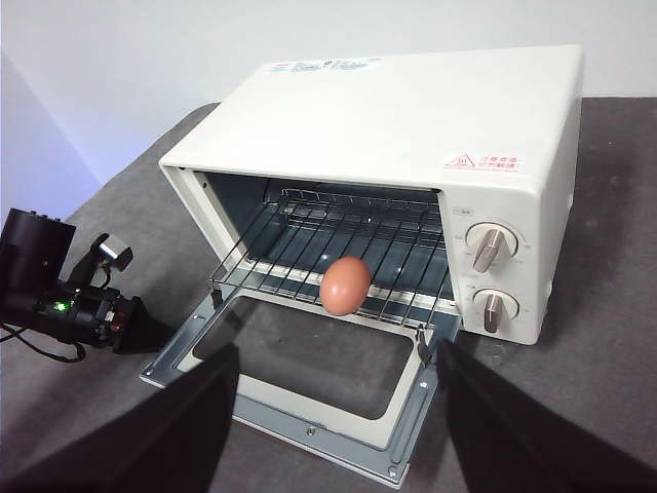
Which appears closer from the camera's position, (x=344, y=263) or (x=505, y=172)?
(x=505, y=172)

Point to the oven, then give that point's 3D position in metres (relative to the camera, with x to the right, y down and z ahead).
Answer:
[411,114], at (0.064, -0.112, 0.396)

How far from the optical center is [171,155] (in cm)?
46.2

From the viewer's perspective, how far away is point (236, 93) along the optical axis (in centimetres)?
52.8

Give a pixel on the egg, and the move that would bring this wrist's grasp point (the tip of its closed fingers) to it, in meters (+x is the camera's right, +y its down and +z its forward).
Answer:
(346,285), offset (0.008, 0.007, 0.296)

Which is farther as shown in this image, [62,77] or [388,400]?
[62,77]

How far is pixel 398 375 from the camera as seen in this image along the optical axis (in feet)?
1.488

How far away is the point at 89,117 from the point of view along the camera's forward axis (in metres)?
1.318

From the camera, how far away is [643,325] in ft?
1.384

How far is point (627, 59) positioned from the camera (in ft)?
2.076

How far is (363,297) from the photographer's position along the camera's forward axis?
1.402ft

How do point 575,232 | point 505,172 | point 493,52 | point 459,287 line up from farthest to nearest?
1. point 575,232
2. point 493,52
3. point 459,287
4. point 505,172

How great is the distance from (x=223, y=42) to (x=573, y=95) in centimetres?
75.1

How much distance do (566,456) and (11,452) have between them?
0.620 m

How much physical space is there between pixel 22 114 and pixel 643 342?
1.666 metres

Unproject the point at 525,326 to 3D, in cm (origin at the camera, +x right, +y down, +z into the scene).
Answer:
(15.9, 6.8, 39.2)

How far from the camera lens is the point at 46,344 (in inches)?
24.50

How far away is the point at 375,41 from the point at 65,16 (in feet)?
2.579

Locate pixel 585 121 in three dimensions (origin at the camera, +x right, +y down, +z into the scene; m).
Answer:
(0.348, -0.173, 0.650)
